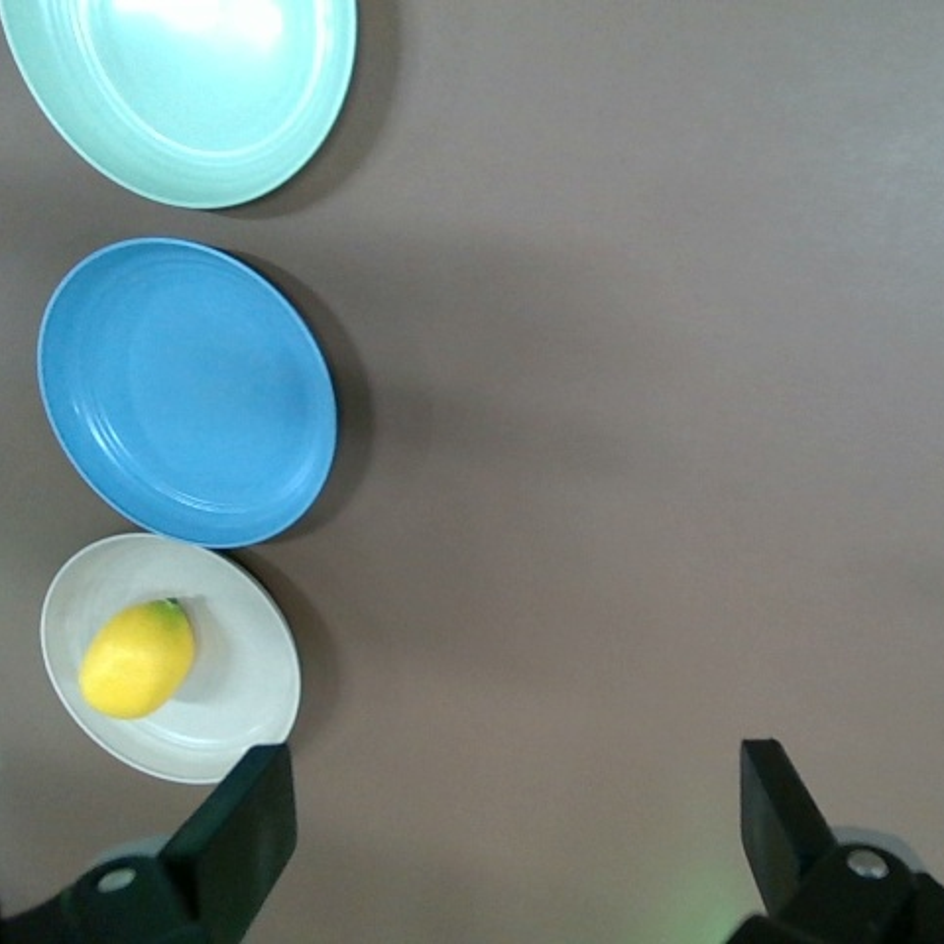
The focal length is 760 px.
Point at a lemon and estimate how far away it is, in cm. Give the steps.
Position in the image: (138, 657)
Endpoints: (104, 625), (172, 693)
Size in the image = √((172 - 104)² + (693 - 625)²) = 96 px
Physical size ≈ 6.4 cm
Depth = focal length · physical size / size in the image = 760 · 6.4 / 96 = 50.7 cm
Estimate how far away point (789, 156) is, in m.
0.396
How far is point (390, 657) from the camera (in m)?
0.538
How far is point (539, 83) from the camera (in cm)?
40.3
